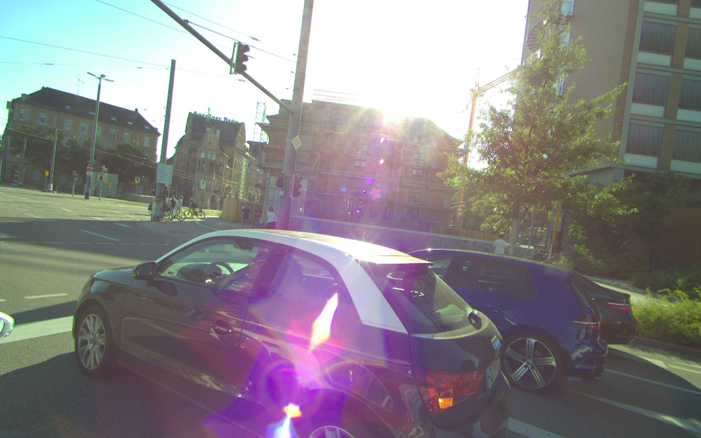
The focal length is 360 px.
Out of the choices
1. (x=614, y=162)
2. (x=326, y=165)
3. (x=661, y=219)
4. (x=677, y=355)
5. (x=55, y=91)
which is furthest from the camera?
(x=55, y=91)

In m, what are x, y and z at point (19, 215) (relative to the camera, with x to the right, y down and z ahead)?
(-15.38, -0.60, 16.64)

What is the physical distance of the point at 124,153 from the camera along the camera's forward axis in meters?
72.2

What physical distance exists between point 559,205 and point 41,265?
1180 centimetres

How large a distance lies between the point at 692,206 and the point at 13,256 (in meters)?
33.7

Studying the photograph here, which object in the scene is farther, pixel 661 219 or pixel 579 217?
pixel 579 217

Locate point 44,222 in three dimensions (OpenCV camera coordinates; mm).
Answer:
(-13352, -282, 15649)

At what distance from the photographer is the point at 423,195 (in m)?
38.1

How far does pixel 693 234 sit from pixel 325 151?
29.1 metres

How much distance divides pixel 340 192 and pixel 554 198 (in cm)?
2911

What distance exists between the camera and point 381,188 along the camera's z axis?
3737 cm

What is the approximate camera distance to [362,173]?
1471 inches

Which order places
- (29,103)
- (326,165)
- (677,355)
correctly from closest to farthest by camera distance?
(677,355), (326,165), (29,103)

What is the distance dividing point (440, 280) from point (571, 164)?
8.62 meters

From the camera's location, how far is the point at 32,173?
7067cm

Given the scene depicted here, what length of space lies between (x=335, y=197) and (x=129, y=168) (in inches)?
2277

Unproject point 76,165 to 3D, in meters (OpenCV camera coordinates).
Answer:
(-53.36, -11.85, 69.64)

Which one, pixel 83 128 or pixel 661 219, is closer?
pixel 661 219

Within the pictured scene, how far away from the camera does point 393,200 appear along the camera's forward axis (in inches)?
1503

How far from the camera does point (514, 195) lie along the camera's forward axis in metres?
9.02

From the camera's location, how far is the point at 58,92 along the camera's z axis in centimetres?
7535

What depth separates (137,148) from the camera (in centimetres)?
7574
